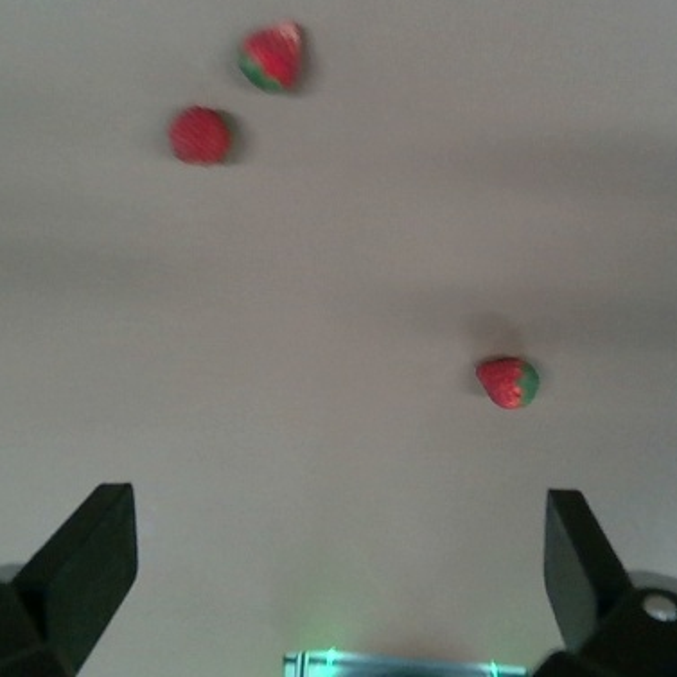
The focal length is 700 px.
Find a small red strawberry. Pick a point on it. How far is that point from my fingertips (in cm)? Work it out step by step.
Where the fingertips would meet: pixel (346, 501), depth ≈ 16.4 cm
Small red strawberry: pixel (273, 49), depth ≈ 35.1 cm
Ahead = object depth − fingertip depth = 35.1 − 16.4 = 18.7 cm
Right of the fingertips ≈ -4.9 cm
Down from the fingertips ≈ -16.1 cm
Total distance = √(ahead² + right² + down²) = √(18.7² + (-4.9)² + (-16.1)²) = 25.2 cm
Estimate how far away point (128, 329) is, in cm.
43.6
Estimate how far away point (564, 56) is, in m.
0.37
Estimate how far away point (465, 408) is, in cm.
45.8
